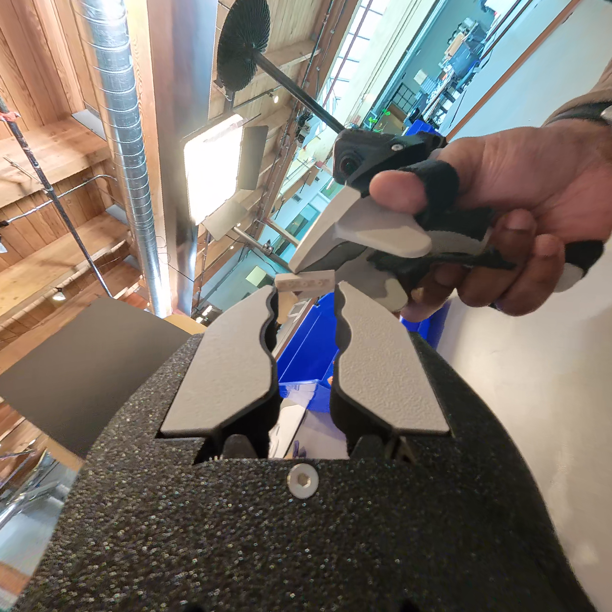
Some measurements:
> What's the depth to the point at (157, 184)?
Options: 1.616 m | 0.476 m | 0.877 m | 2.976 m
2.976 m
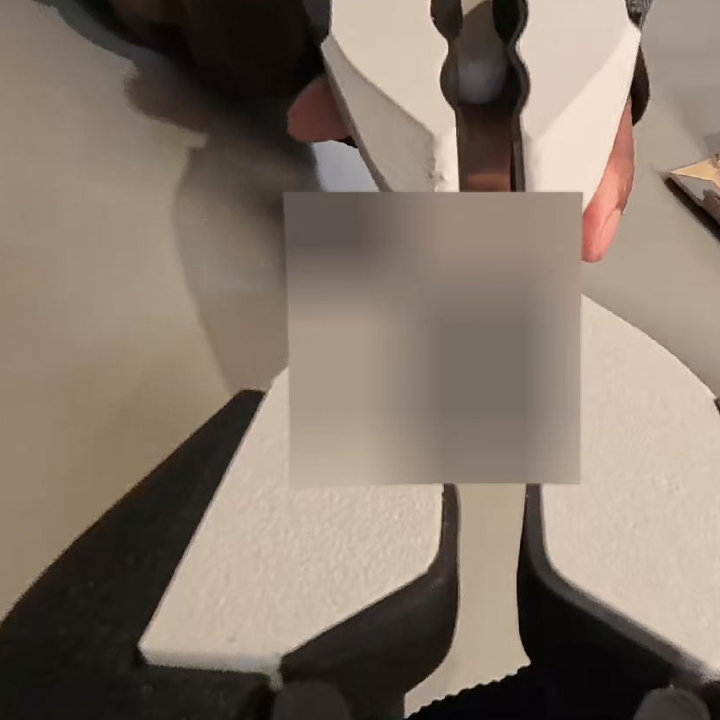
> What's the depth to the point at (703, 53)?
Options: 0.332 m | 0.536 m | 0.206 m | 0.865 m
0.536 m
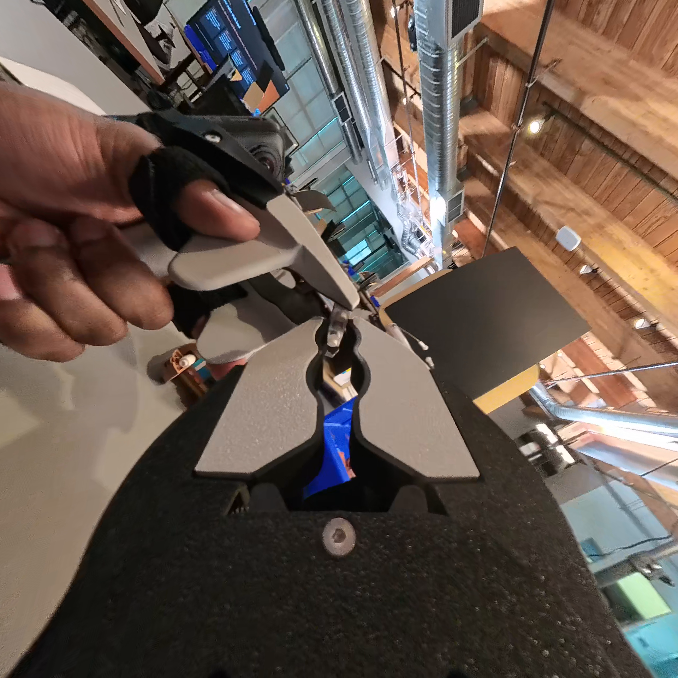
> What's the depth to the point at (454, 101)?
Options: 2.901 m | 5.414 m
2.901 m
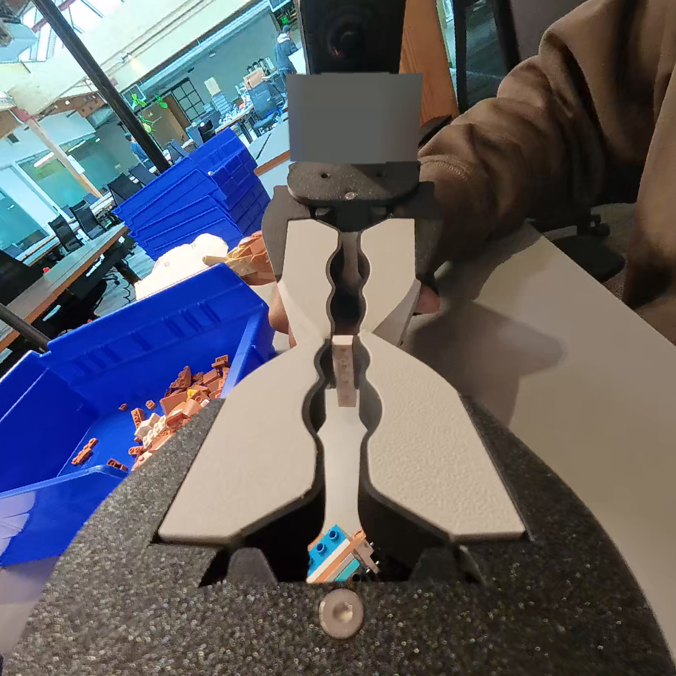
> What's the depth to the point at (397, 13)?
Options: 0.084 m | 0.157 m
0.157 m
